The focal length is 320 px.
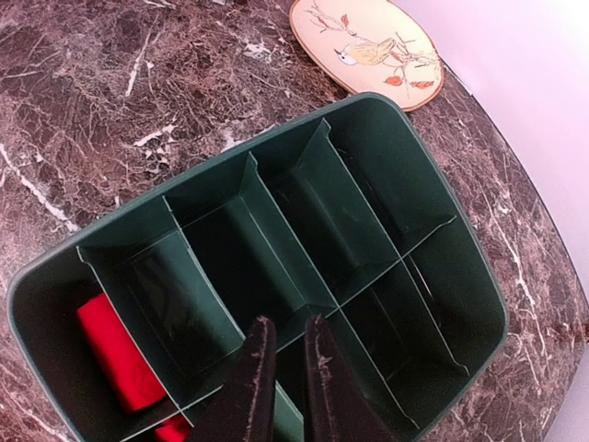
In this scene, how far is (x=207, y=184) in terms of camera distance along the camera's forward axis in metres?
0.198

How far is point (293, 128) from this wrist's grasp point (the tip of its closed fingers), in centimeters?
14.6

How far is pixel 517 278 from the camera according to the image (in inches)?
13.22

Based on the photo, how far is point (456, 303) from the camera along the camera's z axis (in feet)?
0.846

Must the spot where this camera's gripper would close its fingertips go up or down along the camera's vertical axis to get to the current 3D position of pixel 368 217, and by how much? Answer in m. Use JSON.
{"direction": "up", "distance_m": 0.033}

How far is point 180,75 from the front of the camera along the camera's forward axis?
0.274 metres

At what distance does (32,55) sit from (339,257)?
39.2cm

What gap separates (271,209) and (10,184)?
24.3 cm

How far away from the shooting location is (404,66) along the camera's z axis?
1.115ft

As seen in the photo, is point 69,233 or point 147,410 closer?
point 147,410

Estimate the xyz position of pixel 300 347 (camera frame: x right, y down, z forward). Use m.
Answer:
(0.012, 0.103, 0.244)

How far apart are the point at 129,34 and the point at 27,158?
0.167 metres

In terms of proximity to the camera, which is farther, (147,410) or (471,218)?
(471,218)

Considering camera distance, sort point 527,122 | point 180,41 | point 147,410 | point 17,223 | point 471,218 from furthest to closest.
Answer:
point 527,122
point 471,218
point 180,41
point 17,223
point 147,410

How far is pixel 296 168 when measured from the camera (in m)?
0.277

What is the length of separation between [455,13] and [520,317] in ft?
1.412

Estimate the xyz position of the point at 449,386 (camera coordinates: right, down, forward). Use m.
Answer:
(0.129, 0.129, 0.201)

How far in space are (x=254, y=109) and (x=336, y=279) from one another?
0.174 metres

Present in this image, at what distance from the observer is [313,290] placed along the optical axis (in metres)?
0.223

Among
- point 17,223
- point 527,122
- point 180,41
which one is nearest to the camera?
point 17,223

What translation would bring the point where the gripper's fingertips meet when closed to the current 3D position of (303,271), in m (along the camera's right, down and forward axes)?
(0.012, 0.005, 0.143)

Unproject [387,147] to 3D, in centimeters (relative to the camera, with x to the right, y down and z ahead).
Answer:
(8.6, -6.2, 24.9)

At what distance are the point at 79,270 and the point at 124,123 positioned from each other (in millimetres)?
138

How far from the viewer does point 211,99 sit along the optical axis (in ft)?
0.906

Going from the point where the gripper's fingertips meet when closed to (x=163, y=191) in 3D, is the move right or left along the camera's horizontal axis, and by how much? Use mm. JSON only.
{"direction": "left", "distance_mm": 69}

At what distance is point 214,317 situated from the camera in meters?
0.238

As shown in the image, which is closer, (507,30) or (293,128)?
(293,128)
